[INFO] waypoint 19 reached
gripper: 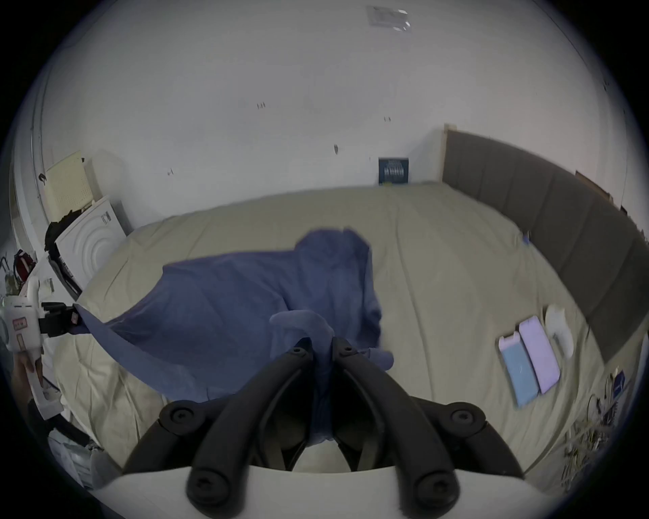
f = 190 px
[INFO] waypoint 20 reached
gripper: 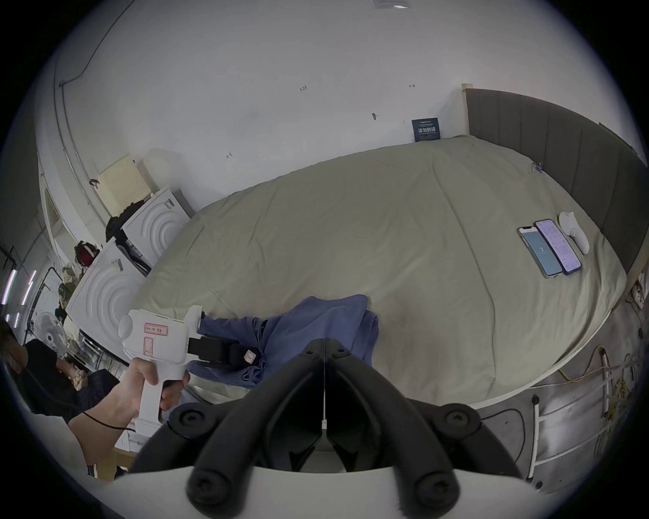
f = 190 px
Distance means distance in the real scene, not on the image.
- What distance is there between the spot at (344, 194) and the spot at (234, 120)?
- Approximately 98.3 cm
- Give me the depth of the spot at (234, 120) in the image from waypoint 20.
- Approximately 92.8 cm
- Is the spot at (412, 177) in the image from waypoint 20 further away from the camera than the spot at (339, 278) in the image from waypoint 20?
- Yes
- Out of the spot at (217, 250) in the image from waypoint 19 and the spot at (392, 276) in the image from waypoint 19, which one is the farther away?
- The spot at (217, 250) in the image from waypoint 19
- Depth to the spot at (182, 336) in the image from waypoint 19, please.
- Approximately 22.6 cm
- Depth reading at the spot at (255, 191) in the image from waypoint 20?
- Approximately 101.6 cm
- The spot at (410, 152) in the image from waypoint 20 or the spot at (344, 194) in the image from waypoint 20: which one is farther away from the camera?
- The spot at (410, 152) in the image from waypoint 20
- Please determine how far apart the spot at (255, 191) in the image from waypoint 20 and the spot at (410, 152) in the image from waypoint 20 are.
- Approximately 84.5 cm
